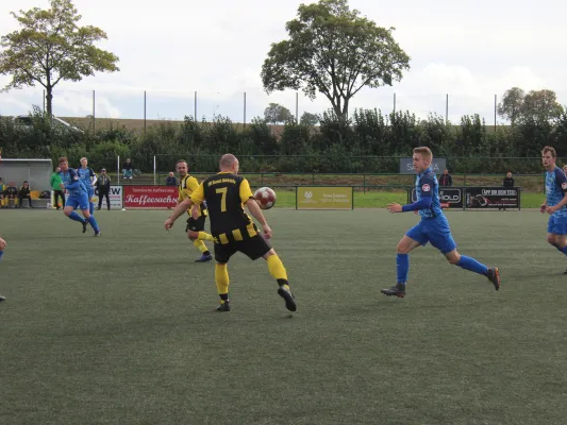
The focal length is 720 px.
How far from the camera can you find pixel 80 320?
7.49 m

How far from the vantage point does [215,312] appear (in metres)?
7.88

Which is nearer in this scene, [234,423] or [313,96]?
[234,423]

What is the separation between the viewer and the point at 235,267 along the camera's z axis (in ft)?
39.3

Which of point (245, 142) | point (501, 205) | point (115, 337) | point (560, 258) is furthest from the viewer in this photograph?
point (245, 142)

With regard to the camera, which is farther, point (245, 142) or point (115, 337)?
point (245, 142)

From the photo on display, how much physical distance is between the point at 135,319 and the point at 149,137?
4911 cm

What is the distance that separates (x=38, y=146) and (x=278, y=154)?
18.5 m

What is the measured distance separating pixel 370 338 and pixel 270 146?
2069 inches

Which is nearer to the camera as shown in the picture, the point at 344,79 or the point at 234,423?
the point at 234,423

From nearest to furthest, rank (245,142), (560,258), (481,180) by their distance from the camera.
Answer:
(560,258)
(481,180)
(245,142)

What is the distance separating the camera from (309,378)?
5.25m

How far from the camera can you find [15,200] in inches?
1427

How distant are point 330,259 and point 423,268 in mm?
1934

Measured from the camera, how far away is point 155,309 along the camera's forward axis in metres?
8.12

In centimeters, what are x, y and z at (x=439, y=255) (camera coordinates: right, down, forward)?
(301, 83, 1381)

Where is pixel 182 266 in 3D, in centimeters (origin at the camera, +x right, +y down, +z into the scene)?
(-172, 92, 1226)

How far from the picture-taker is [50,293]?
9.24 meters

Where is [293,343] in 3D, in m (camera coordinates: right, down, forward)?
(0.09, 1.17, 6.38)

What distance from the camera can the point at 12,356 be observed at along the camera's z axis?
5932 mm

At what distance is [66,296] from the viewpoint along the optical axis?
900 centimetres

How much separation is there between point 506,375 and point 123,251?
10.6 meters

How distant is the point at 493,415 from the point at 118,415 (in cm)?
231
